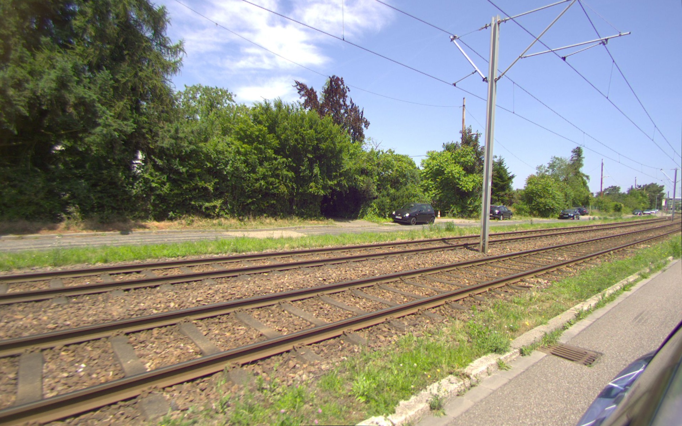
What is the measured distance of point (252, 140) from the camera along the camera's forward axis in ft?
63.2

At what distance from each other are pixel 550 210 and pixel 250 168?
4060 centimetres

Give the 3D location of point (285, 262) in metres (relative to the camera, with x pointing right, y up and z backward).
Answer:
(-1.12, -1.13, -7.72)

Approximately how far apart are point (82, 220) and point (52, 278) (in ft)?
29.8

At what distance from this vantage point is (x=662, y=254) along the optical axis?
35.3 ft

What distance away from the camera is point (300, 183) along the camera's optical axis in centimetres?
2073

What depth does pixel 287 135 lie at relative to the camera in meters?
19.0

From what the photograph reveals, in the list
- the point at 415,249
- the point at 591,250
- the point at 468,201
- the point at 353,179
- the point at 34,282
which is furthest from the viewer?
the point at 468,201

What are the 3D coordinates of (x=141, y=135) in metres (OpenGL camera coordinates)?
(-8.71, 3.18, -15.77)

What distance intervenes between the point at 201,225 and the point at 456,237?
11.5 m

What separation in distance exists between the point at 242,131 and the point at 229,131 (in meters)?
1.46

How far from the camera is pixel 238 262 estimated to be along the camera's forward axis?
8.52 m

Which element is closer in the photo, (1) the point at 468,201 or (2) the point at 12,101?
(2) the point at 12,101

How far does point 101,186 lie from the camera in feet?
46.6

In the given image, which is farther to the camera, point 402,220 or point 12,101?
point 402,220

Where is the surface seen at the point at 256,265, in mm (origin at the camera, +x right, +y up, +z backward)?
(-1642, -1116, -7271)

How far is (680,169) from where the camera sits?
161 ft

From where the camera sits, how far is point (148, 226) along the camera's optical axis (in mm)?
15030

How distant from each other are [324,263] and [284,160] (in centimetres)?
1202

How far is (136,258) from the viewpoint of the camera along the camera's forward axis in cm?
809

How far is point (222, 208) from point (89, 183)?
585 cm

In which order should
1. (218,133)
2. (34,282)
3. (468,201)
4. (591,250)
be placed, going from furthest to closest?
(468,201) > (218,133) > (591,250) > (34,282)
